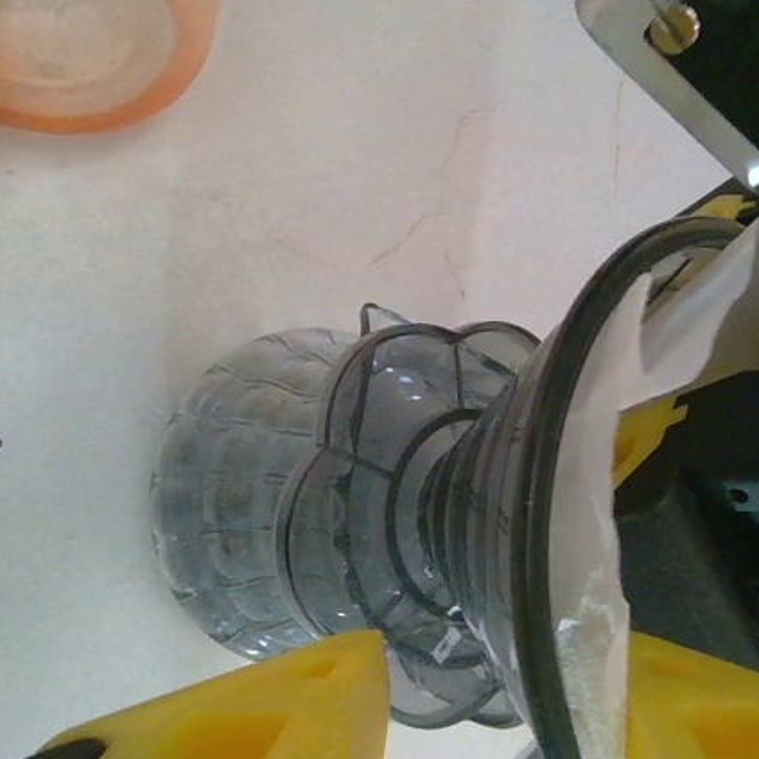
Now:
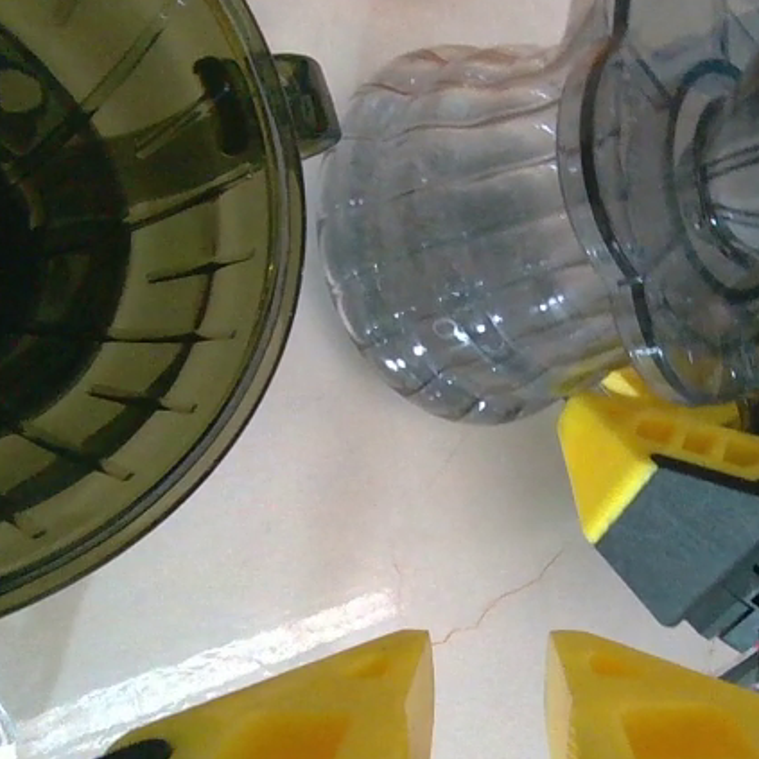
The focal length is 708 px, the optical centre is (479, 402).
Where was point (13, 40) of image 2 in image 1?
out of view
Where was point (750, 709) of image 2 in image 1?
on the gripper
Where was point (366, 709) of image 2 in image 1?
on the gripper
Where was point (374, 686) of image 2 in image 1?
on the gripper
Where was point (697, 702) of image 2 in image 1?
on the gripper
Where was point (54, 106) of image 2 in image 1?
out of view
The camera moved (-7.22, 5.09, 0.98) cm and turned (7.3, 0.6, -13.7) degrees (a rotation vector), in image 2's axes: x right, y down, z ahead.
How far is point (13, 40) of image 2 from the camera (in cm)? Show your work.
Same point in image 1: out of view, so can't triangulate
Estimated depth: about 10.7 cm
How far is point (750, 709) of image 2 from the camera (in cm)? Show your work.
Same point in image 1: it moves with the camera, so can't triangulate
Estimated depth: about 6.8 cm
